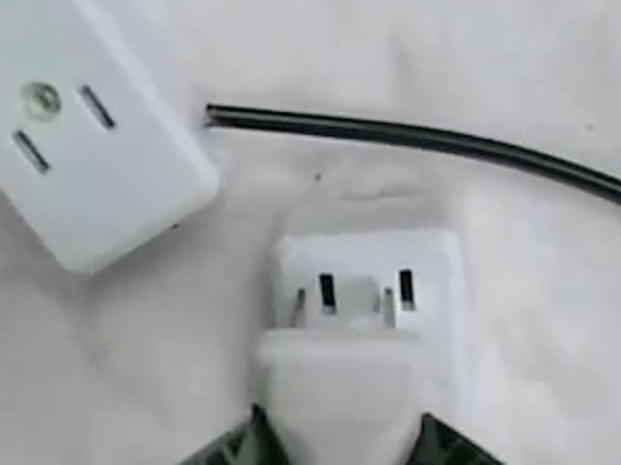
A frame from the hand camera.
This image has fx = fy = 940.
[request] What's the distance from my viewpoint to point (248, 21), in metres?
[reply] About 0.146 metres.
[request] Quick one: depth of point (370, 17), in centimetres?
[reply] I'd estimate 14.4 centimetres.
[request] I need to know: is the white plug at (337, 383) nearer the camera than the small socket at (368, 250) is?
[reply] Yes
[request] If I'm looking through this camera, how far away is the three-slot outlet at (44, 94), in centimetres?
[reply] About 13.5 centimetres.
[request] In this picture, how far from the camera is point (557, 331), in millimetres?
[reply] 158 millimetres, roughly.
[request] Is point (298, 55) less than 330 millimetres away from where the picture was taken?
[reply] Yes
